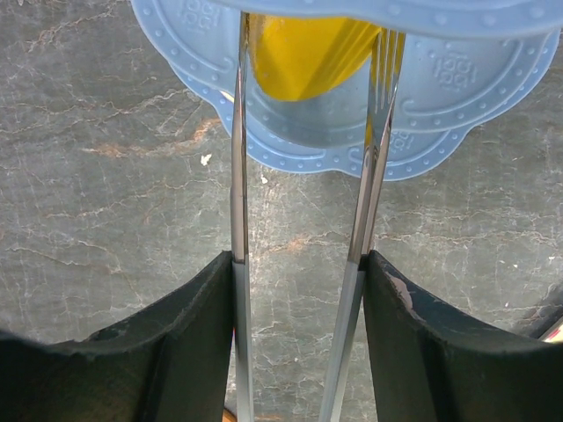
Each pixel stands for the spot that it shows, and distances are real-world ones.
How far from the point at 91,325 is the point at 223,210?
168mm

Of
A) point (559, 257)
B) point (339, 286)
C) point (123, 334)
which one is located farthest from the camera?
point (559, 257)

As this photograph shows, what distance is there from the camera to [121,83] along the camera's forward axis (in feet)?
0.964

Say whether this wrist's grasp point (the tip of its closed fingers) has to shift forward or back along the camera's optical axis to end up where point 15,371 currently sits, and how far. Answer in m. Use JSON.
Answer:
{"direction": "back", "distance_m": 0.115}

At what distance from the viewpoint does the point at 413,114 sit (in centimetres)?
16.5

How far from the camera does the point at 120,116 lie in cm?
30.0

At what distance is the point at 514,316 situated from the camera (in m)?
0.286

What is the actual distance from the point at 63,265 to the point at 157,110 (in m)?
0.162

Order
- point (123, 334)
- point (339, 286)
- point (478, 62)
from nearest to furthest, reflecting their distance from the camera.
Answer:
point (123, 334)
point (339, 286)
point (478, 62)

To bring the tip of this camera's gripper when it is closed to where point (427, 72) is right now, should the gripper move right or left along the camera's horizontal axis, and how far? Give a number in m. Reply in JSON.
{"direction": "right", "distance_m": 0.056}

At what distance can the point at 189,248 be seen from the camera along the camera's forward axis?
317 mm

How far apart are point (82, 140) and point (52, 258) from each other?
10.9 centimetres

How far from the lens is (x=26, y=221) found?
0.336 m

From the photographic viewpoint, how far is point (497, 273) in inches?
11.05

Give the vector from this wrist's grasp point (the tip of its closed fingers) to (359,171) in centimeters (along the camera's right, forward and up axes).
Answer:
(4.6, 10.9, 4.6)

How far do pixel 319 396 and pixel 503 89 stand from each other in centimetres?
28.4

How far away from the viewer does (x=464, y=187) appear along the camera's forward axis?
0.270 m

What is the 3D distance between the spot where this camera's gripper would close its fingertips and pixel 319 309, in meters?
0.176

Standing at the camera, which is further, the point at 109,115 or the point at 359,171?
the point at 109,115

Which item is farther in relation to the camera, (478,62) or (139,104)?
(139,104)

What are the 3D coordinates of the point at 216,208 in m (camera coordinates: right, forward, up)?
(-0.050, 0.305, 0.002)

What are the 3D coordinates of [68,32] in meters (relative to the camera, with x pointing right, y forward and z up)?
(-0.158, 0.291, 0.133)

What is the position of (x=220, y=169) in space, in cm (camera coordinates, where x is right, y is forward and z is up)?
(-4.6, 29.7, 3.2)

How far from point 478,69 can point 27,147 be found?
33.1cm

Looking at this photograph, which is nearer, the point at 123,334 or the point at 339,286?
the point at 123,334

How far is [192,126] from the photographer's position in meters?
0.292

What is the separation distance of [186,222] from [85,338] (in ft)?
0.499
